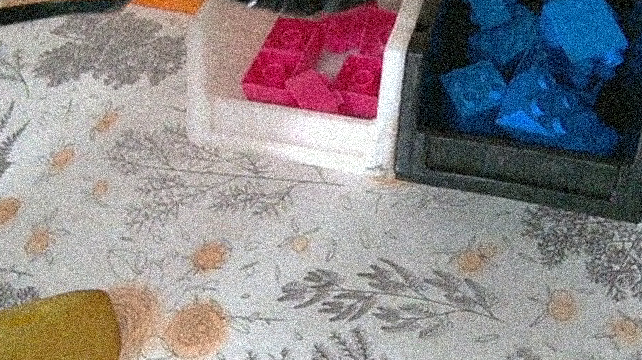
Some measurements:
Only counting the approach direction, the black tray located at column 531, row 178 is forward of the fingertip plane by 0.155 metres.
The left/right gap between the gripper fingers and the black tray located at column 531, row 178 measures 0.073 metres right.
